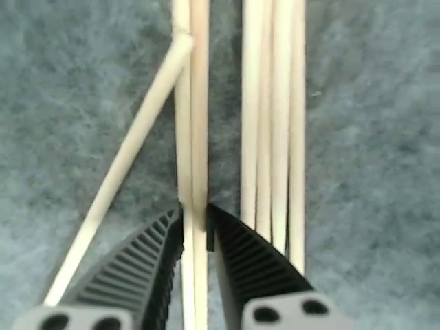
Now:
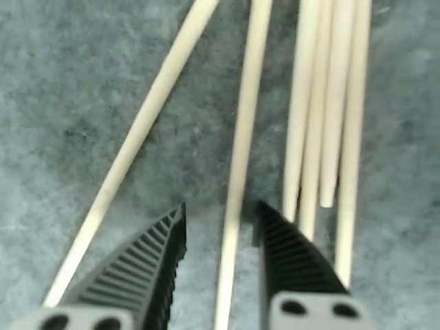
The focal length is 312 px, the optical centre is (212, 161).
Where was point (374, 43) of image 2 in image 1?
[310, 122]
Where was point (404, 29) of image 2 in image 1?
[335, 111]
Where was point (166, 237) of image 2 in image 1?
on the gripper
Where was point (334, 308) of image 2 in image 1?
on the gripper
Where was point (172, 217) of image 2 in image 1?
on the gripper
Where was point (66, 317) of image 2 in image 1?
on the gripper
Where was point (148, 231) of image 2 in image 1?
on the gripper
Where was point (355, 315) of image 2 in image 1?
on the gripper
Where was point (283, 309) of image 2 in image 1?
on the gripper
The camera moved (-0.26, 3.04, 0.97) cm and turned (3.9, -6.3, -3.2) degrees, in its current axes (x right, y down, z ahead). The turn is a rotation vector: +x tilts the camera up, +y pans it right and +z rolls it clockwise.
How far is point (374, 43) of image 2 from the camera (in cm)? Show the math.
Match in image 1: (310, 122)
Lens distortion: small
Without the rotation = (310, 122) rotated by (-3.9, 6.3, 3.2) degrees = (350, 149)
Parallax in y = 149 - 43 = 106 px
Pixels from centre = 149 - 161 = -12 px
Depth = (focal length * move down - pixels from centre * move ahead) / parallax = (312 * 3.04 - (-12) * 0.97) / 106 = (948.48 - (-11.64)) / 106 = 960.12 / 106 = 9.1 cm
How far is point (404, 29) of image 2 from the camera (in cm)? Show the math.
Match in image 1: (335, 111)
Lens distortion: small
Without the rotation = (335, 111) rotated by (-3.9, 6.3, 3.2) degrees = (378, 139)
Parallax in y = 139 - 29 = 110 px
Pixels from centre = 139 - 161 = -22 px
Depth = (focal length * move down - pixels from centre * move ahead) / parallax = (312 * 3.04 - (-22) * 0.97) / 110 = (948.48 - (-21.34)) / 110 = 969.82 / 110 = 8.8 cm
